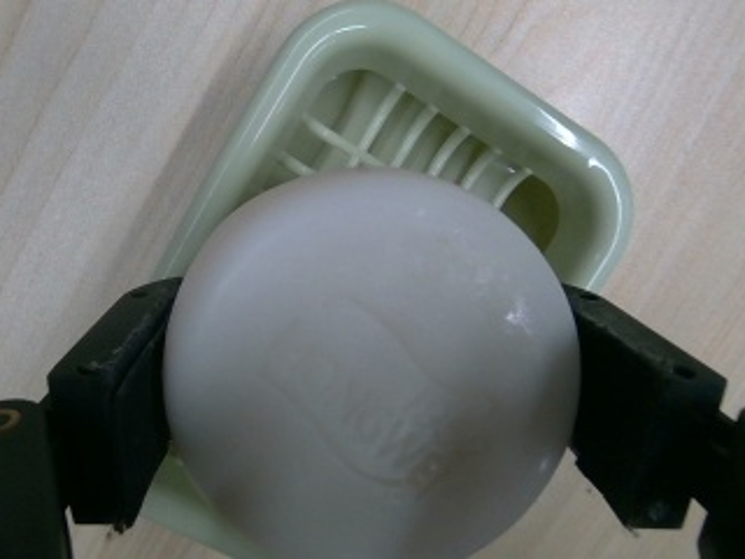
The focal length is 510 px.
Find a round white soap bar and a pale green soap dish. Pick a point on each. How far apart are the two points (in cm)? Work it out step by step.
Round white soap bar: at (371, 352), depth ≈ 7.0 cm
Pale green soap dish: at (378, 98), depth ≈ 11.7 cm
Gap across the image ≈ 5.3 cm
Depth gap = 11.7 - 7.0 = 4.7 cm
Total distance = √(gap across the image² + depth gap²) = √(5.3² + 4.7²) = 7.1 cm
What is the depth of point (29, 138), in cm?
12.6
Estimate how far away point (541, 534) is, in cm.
15.9
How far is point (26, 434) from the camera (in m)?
0.062
